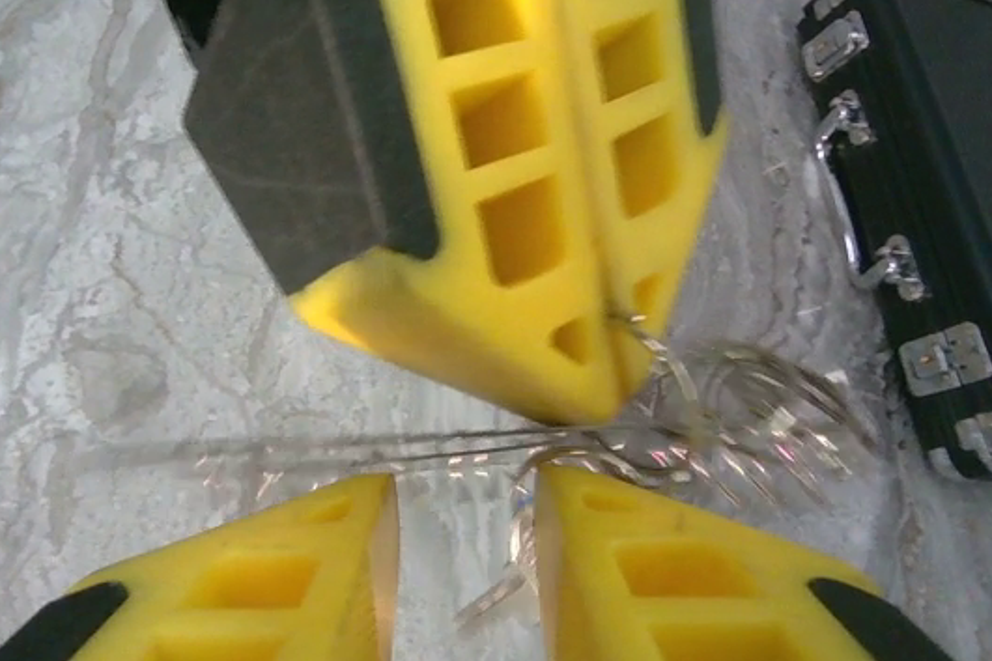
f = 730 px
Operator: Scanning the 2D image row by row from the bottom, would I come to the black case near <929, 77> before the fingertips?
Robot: No.
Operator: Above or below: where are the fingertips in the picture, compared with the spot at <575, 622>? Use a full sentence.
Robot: In the picture, the fingertips are above the spot at <575, 622>.
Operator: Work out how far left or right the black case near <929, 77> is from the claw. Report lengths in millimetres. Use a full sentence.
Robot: I need to move sideways to line up with the black case near <929, 77>, and the move is 256 millimetres right.
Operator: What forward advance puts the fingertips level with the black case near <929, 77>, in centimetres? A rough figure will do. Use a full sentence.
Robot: Along where the gripper points, the separation between its tips and the black case near <929, 77> is 32 centimetres.
